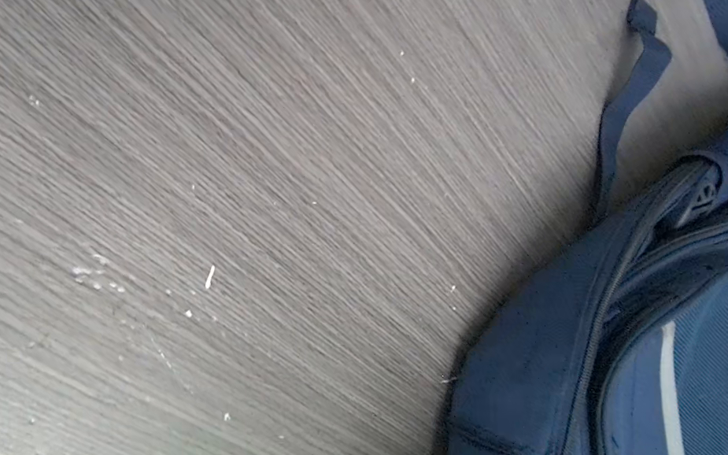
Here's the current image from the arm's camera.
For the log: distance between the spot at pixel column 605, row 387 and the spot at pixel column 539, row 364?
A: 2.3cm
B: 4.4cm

B

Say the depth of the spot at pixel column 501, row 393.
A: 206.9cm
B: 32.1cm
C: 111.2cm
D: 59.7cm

B

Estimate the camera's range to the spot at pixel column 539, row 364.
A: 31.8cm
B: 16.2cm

A

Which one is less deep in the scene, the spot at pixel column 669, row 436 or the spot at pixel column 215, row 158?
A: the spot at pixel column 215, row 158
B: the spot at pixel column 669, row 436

A

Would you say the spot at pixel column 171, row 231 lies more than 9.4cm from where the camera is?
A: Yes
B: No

A

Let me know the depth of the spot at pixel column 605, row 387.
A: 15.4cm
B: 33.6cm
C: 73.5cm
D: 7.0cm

B

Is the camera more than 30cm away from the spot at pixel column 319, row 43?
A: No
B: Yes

A

